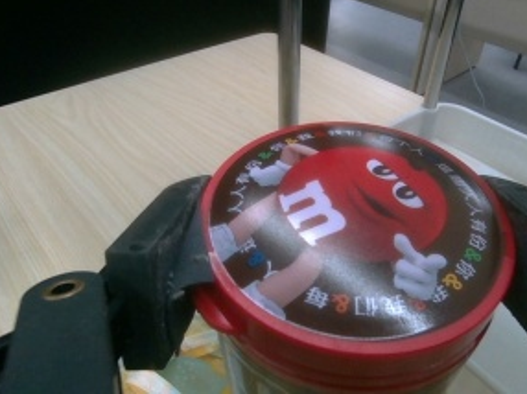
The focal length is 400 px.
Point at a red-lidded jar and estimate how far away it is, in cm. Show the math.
Position in the image: (360, 238)
Edges: (210, 257), (513, 257)
Size in pixels = 513 - 210 = 303 px
True size ~ 5.7 cm
Depth = focal length * true size / size in pixels = 400 * 5.7 / 303 = 7.5 cm
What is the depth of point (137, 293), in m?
0.064
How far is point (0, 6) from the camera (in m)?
0.573
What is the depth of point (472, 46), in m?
2.022
